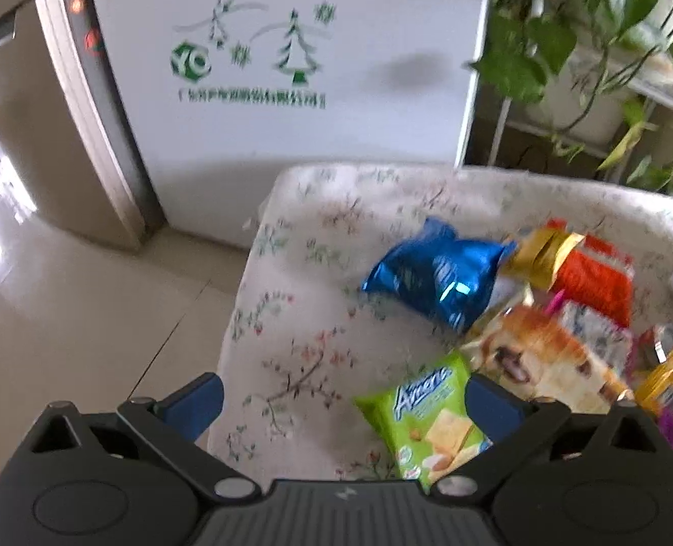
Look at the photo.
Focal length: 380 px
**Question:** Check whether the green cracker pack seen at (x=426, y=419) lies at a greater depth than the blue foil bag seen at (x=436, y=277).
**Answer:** No

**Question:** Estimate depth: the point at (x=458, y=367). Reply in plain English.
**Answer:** I'd estimate 20 cm.

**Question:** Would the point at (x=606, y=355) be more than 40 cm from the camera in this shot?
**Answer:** No

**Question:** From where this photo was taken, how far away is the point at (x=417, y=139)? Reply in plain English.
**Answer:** 39 cm, roughly.

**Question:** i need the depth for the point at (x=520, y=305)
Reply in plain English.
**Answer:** The depth is 21 cm.

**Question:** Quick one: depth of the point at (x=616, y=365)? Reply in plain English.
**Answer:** Close to 20 cm.

